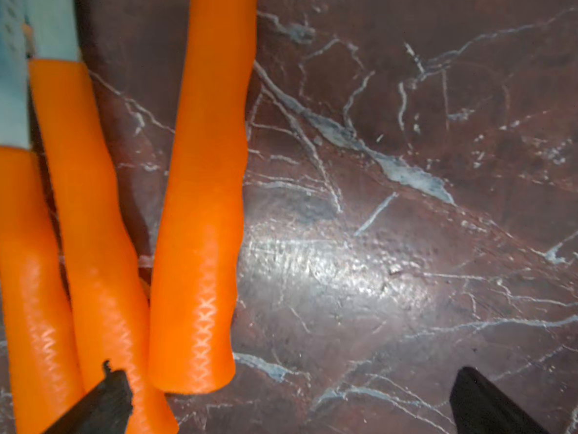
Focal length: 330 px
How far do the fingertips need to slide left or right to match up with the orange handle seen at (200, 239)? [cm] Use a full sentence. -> Measured sideways from the fingers, the position of the orange handle seen at (200, 239) is 2.9 cm left.
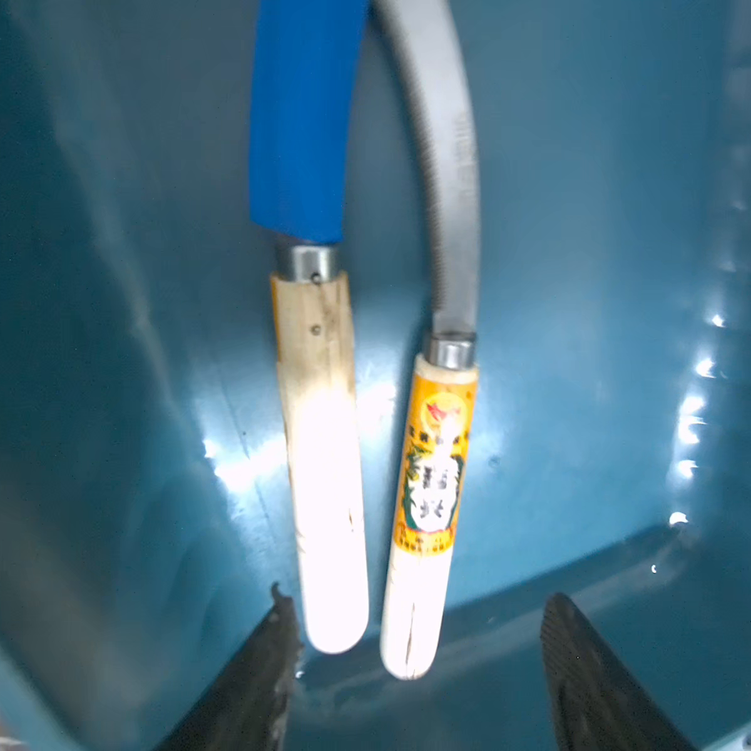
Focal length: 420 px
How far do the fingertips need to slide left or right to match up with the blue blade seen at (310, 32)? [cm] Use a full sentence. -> Measured sideways from the fingers, the position of the blue blade seen at (310, 32) is 2.6 cm left.
